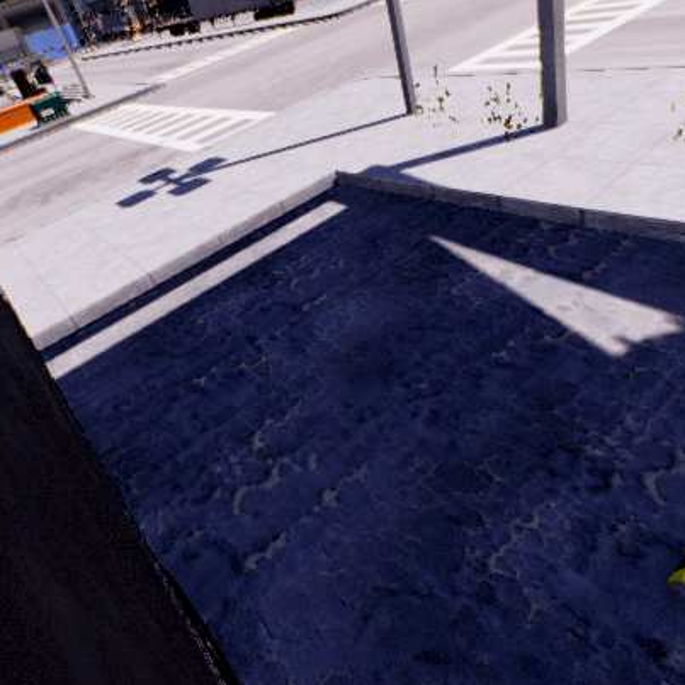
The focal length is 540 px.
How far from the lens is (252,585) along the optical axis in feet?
15.1

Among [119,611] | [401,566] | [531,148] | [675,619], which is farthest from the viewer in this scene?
[531,148]

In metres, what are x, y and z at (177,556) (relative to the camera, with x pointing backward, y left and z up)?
(-4.94, 1.48, -1.88)

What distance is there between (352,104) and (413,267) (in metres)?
7.11

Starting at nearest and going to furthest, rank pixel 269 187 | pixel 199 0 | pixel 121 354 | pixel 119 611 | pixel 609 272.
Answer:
pixel 119 611 → pixel 609 272 → pixel 121 354 → pixel 269 187 → pixel 199 0

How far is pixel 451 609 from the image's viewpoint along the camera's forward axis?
420 cm

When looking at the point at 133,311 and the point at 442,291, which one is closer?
the point at 442,291

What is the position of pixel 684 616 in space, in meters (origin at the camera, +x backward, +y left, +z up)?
(-3.91, -2.25, -1.79)

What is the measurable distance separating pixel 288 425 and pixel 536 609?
110 inches

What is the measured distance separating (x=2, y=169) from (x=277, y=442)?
20057mm

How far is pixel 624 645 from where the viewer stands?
385 cm

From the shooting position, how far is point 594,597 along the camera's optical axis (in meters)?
4.09

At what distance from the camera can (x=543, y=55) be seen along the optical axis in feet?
26.0

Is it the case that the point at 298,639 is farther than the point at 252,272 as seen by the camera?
No

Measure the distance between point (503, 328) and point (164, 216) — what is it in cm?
662

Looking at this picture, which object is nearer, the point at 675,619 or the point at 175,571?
the point at 675,619

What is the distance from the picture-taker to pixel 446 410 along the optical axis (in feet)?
18.3

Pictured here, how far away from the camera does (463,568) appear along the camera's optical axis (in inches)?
173

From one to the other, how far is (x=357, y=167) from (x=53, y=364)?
578 centimetres

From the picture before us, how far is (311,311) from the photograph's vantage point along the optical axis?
287 inches

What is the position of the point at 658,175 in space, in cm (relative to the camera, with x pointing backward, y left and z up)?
(-652, -373, 200)

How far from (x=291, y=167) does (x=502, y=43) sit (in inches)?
351

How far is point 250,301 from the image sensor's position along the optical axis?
25.5ft
